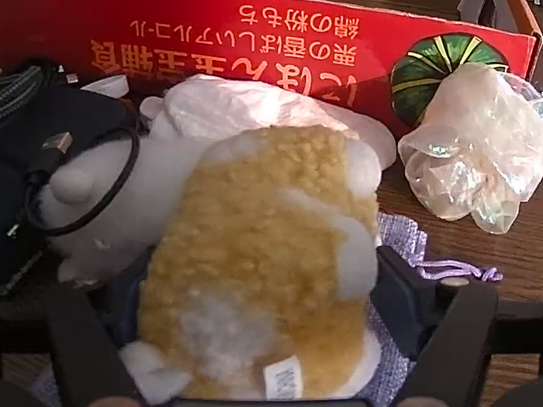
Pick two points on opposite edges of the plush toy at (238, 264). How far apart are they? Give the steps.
True size ~ 4.9 cm
Edge pixels: (150, 263), (376, 266)
Size in pixels = sqrt((376 - 150)**2 + (266 - 263)**2) = 226 px
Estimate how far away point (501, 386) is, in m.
0.14
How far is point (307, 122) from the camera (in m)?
0.25
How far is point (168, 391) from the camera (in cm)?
9.2
